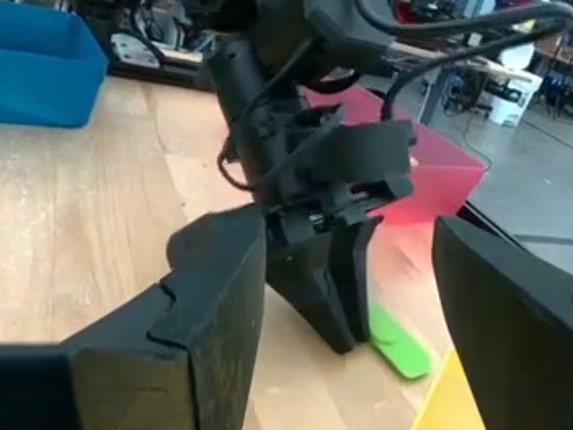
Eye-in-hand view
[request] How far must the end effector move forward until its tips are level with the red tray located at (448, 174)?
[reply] about 38.1 centimeters
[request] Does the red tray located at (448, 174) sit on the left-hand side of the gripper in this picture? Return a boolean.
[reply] false
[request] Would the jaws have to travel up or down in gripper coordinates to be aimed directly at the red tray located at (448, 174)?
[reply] down
